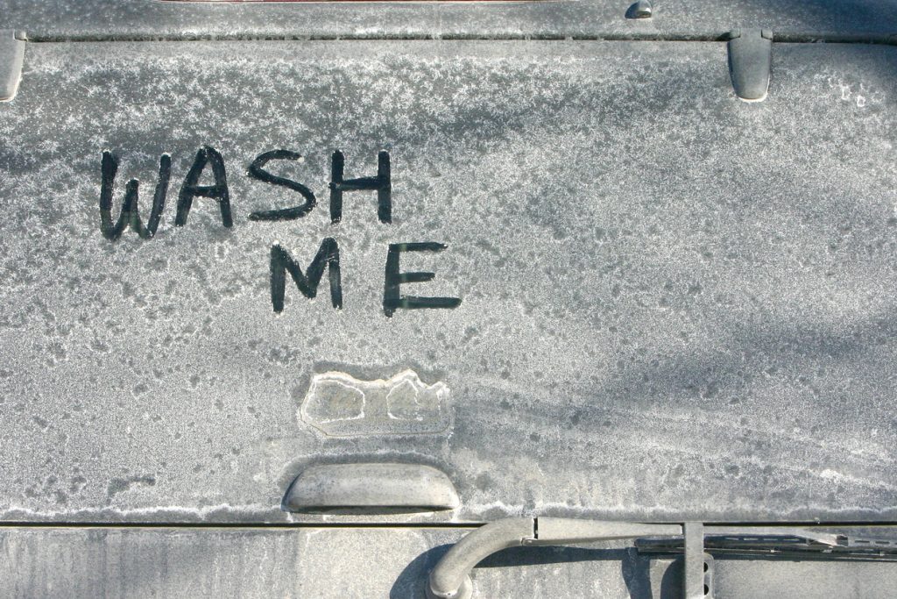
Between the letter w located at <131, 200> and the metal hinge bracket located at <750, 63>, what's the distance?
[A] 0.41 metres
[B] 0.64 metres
B
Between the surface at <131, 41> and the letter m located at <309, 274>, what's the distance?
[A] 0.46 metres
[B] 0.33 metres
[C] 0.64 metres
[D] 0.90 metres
B
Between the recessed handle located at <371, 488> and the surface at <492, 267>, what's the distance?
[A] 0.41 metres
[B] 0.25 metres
B
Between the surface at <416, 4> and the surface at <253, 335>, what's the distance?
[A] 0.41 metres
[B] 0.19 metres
A
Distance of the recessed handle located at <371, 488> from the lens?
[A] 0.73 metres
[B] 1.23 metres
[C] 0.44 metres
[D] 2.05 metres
B
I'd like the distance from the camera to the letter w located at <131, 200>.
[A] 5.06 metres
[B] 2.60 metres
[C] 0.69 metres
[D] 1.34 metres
D
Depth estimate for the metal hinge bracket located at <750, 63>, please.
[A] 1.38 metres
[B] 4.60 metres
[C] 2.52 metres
A
